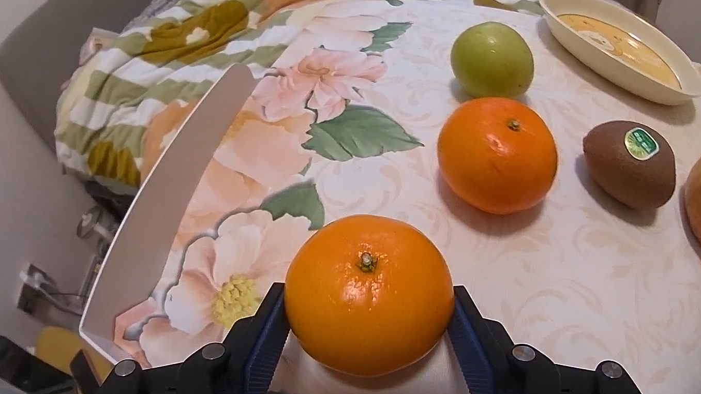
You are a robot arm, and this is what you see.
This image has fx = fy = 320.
[request] Does the big orange located at (367, 285) or the green fruit located at (491, 59) sit farther from the camera? Reply in plain English.
[reply] Comparing the green fruit located at (491, 59) and the big orange located at (367, 285), the more distant object is the green fruit.
[request] What's the distance to the kiwi located at (629, 159) from the camera position? Reply in plain English.
[reply] The z-distance from the camera to the kiwi located at (629, 159) is 0.122 m.
[request] Please work out how wide the big orange located at (367, 285) is. Reply in plain English.
[reply] The physical width of the big orange located at (367, 285) comes out to 0.054 m.
